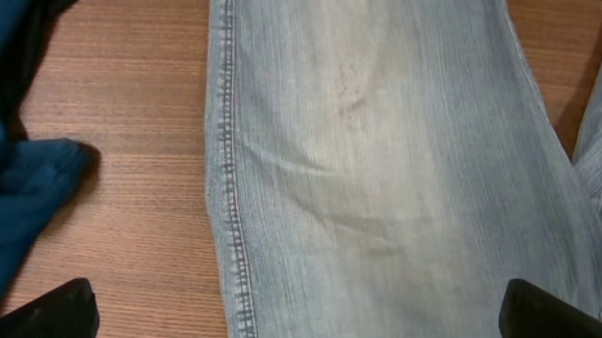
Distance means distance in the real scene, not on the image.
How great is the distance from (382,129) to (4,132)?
0.843 ft

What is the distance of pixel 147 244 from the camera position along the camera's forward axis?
286mm

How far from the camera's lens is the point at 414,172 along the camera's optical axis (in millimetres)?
294

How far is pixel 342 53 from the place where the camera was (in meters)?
0.30

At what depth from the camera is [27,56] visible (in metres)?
0.29

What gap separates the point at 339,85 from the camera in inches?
11.69

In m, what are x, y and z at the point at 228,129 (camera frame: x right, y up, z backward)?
(-0.051, 0.028, -0.293)

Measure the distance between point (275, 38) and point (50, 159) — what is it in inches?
6.77

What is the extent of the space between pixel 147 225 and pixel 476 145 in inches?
9.29

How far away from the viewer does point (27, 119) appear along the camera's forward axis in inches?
11.46

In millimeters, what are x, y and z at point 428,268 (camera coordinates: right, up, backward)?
(88, -68, -289)

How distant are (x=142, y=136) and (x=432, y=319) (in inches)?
9.28

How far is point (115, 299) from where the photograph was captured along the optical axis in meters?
0.28

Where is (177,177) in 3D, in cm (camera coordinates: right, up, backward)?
(-8.5, -0.6, -29.0)

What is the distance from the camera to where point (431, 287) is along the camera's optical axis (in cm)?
28.8

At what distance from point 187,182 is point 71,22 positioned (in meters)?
0.14

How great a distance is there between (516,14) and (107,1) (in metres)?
0.30

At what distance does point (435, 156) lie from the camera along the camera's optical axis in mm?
295
